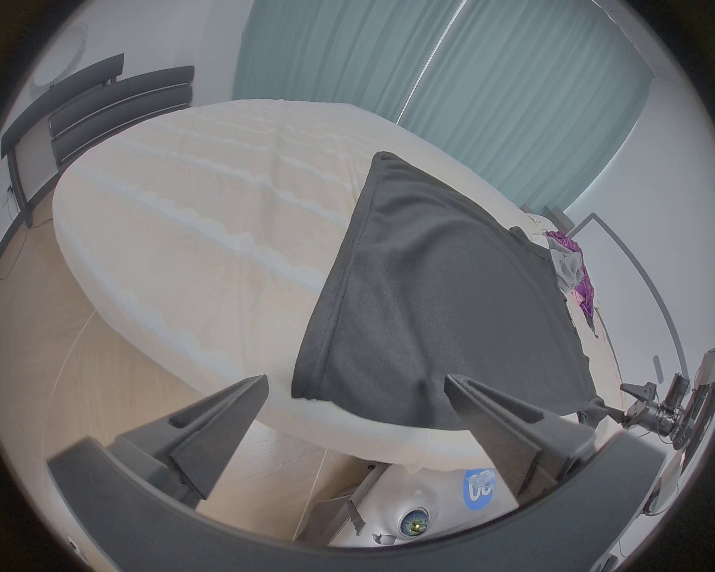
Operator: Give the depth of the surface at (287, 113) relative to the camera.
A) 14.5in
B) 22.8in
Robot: A)
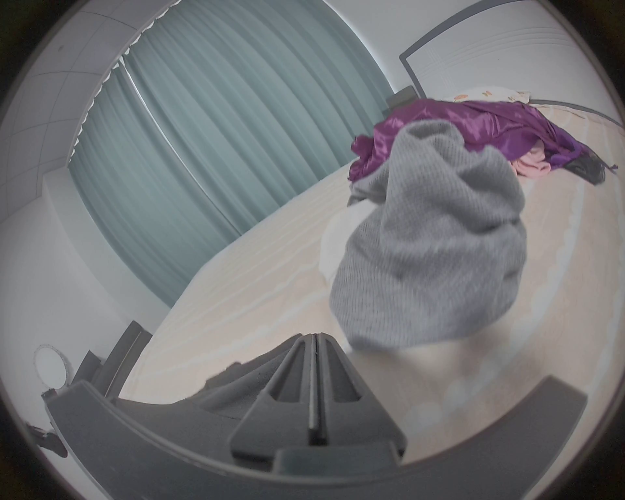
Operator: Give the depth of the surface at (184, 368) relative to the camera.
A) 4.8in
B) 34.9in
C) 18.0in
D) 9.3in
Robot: D)
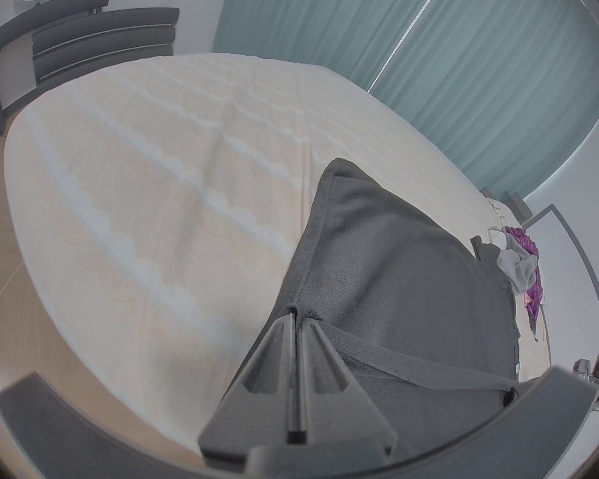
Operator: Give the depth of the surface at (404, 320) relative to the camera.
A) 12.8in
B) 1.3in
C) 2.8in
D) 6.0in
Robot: D)
